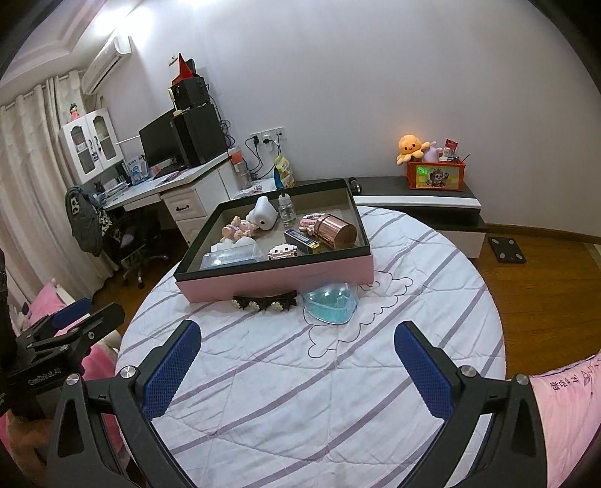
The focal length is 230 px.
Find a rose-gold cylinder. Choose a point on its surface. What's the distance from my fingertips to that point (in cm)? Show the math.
Where the fingertips would meet: at (297, 321), depth ≈ 12.9 cm
Rose-gold cylinder: at (334, 231), depth ≈ 32.4 cm
Forward = object depth - fingertip depth = 32.4 - 12.9 = 19.5 cm
Right of the fingertips ≈ 5.4 cm
Down from the fingertips ≈ -7.3 cm
Distance = √(forward² + right² + down²) = √(19.5² + 5.4² + (-7.3)²) = 21.5 cm
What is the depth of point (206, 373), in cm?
23.4
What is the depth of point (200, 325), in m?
0.297
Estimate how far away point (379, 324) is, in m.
0.239
